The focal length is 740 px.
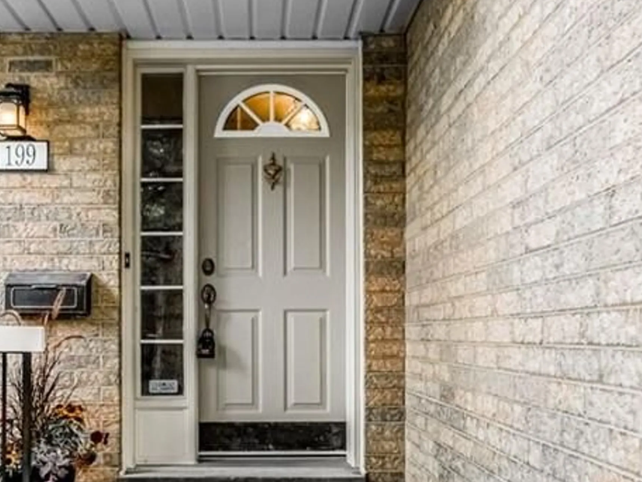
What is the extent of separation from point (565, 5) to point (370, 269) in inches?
77.1

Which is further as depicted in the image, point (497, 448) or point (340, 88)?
point (340, 88)

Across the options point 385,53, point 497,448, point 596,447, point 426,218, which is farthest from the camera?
point 385,53

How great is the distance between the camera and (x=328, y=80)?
3.90m

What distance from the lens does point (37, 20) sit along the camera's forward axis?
3.32 metres

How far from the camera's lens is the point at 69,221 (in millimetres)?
3384

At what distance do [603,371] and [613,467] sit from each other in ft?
0.58

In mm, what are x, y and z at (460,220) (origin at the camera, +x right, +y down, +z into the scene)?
(454, -59, 2533)

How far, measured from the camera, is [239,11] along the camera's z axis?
3320 mm

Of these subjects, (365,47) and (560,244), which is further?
(365,47)

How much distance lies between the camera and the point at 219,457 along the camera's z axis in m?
3.61

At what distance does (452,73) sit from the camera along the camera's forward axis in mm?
2718

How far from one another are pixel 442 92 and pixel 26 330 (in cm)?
171

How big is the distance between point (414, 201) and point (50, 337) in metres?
1.78

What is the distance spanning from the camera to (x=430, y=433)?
115 inches

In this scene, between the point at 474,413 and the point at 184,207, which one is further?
the point at 184,207

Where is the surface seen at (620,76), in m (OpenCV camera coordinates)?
(0.53, -0.29, 1.43)

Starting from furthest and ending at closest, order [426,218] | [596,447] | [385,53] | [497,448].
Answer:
[385,53], [426,218], [497,448], [596,447]

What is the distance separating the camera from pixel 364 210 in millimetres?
3549

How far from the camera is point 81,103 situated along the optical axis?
3.46m

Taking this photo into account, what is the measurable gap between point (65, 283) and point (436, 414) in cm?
174

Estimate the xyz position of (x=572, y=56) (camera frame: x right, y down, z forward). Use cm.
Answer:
(51, -37, 165)

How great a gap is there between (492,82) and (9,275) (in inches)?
89.3
